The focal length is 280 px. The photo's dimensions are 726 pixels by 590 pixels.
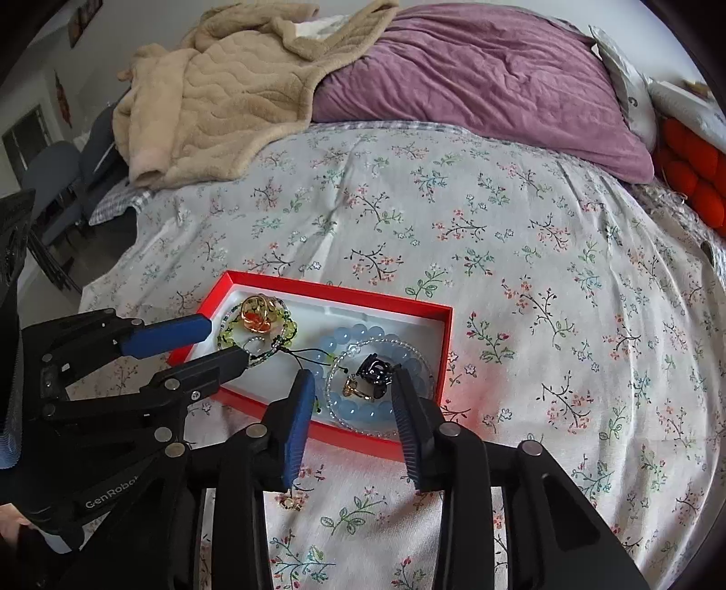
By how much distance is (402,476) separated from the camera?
0.16 metres

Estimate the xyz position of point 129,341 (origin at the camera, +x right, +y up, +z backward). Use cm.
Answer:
(-11.7, -1.8, -10.9)

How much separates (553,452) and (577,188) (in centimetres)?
34.5

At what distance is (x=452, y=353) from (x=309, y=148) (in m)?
0.38

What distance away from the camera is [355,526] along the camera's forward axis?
0.14m

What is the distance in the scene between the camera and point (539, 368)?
18.2 centimetres

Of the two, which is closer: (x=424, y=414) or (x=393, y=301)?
(x=424, y=414)

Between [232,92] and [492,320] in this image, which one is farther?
[232,92]

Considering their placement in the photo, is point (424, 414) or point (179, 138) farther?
point (179, 138)

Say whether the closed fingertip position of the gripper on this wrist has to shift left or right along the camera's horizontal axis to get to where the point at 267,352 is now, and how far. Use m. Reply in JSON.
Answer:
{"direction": "left", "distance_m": 0.061}

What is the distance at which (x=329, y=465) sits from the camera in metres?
0.16

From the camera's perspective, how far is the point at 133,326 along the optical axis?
11.4cm

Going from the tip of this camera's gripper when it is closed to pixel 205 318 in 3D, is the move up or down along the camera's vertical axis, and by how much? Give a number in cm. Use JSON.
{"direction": "up", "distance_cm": 3.0}

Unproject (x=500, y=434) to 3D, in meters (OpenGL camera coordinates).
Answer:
(0.098, -0.086, -0.156)

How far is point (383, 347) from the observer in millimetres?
175

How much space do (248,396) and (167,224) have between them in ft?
1.54

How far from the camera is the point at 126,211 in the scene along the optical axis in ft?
1.98

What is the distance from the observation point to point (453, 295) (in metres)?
0.24

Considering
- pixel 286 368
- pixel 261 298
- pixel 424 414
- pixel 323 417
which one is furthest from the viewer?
pixel 261 298

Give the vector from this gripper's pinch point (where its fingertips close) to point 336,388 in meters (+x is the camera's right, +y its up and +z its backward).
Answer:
(-0.012, -0.012, -0.033)

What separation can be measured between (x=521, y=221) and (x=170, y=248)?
1.695 ft

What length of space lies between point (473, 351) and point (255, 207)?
350 millimetres

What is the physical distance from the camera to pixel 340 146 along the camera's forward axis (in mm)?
374

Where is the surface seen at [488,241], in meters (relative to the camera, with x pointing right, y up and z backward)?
(0.143, 0.070, -0.269)

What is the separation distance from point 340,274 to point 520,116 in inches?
19.17

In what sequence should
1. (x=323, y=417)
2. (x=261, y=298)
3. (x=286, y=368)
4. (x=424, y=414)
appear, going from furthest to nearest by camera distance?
(x=261, y=298)
(x=286, y=368)
(x=323, y=417)
(x=424, y=414)

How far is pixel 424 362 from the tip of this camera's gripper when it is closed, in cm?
5.2
